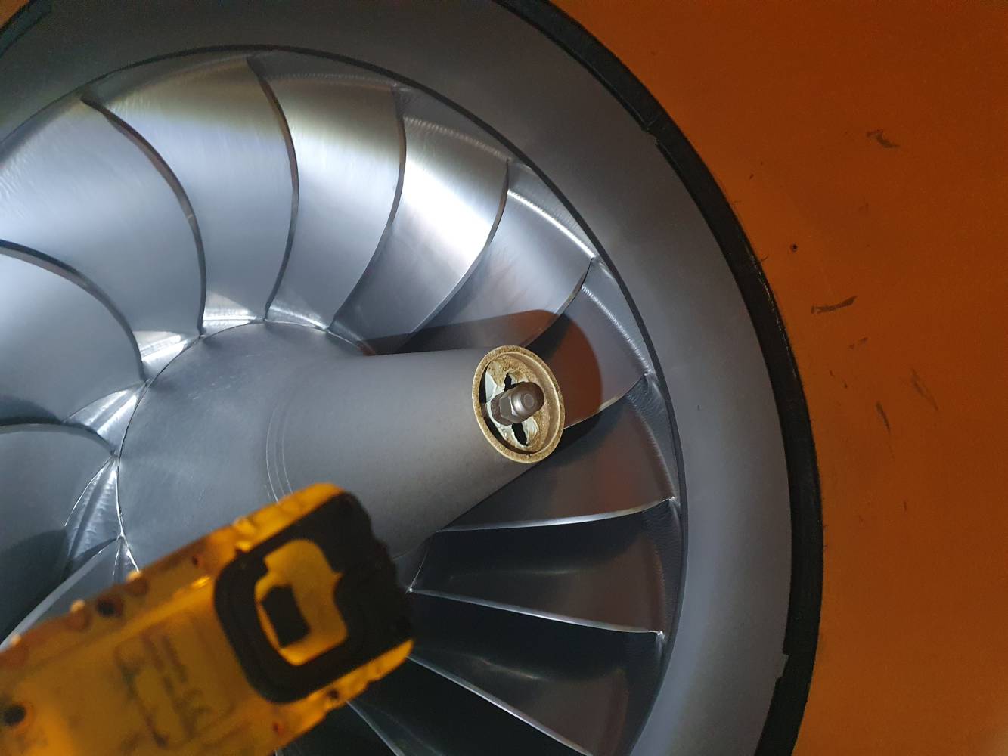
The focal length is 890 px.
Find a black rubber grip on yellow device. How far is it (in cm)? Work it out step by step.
Pixel: (351, 600)
Edges: (242, 668), (383, 546)
Size in pixels = sqrt((383 - 242)^2 + (668 - 546)^2) = 186 px
Physical size: about 7.5 cm
Distance = focal length * physical size / size in pixels = 890 * 7.5 / 186 = 35.9 cm
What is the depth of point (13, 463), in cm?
44.8
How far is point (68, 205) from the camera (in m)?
0.448
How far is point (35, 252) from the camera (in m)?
0.449
